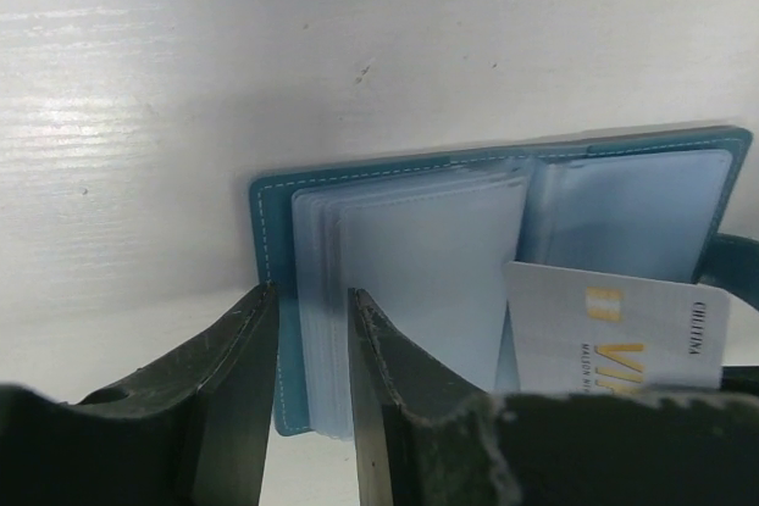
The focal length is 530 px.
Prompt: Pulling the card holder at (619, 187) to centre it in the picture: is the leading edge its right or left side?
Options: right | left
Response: left

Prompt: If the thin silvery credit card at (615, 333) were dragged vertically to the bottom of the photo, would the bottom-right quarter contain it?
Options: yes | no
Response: yes

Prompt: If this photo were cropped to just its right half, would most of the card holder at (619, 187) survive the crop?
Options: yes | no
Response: yes

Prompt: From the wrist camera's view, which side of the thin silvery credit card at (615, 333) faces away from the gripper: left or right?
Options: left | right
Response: right

